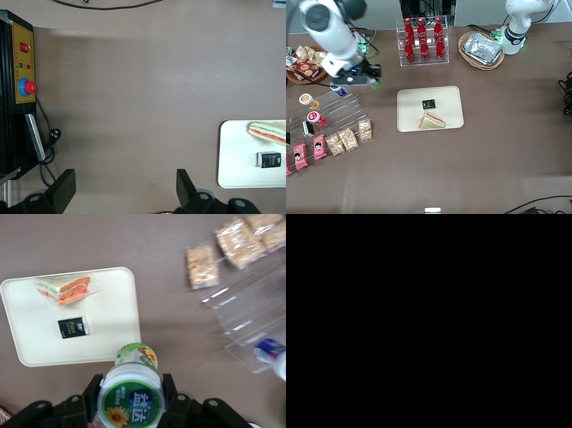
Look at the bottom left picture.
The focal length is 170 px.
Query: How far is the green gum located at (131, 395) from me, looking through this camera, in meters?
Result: 0.131 m
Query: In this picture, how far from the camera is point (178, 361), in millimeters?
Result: 526 mm
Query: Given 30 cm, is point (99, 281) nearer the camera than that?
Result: no
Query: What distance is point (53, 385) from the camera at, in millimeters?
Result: 557 mm
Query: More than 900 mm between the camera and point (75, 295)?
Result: no
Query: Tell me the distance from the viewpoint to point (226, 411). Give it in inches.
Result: 3.6 in
